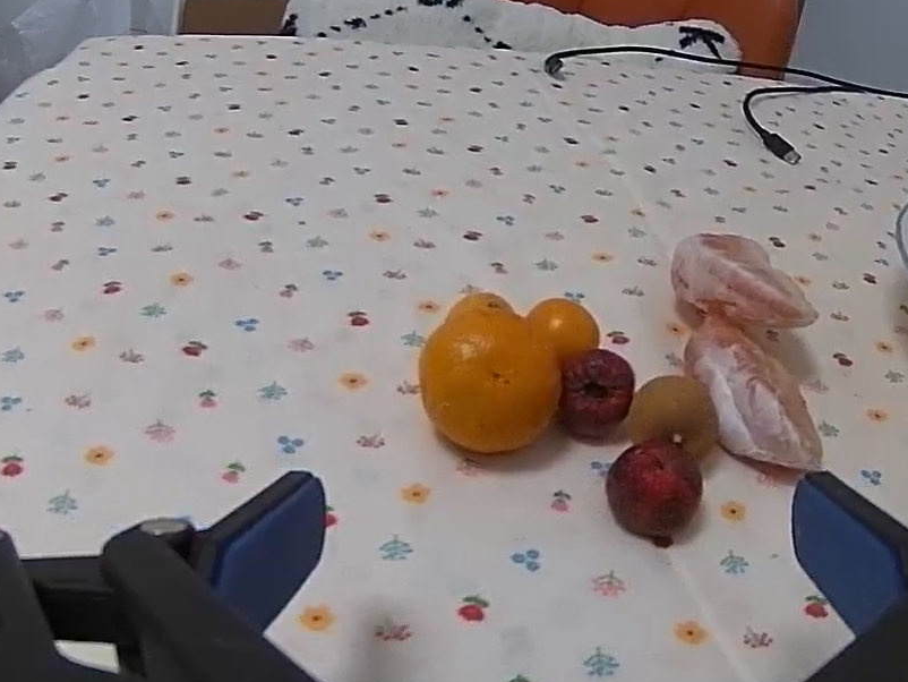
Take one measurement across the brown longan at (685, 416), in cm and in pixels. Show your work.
Real span ≈ 2.5 cm
Edge pixels: (632, 401), (715, 425)
Span in pixels = √((715 − 632)² + (425 − 401)²) = 86 px
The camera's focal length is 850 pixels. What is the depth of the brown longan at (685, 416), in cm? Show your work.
Distance = focal length × real span ÷ span in pixels = 850 × 2.5 ÷ 86 = 24.7 cm
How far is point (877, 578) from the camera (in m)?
0.108
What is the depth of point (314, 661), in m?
0.168
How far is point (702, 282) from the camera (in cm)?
28.5
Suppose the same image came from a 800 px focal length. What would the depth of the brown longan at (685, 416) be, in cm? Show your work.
Distance = focal length × real span ÷ span in pixels = 800 × 2.5 ÷ 86 = 23.3 cm
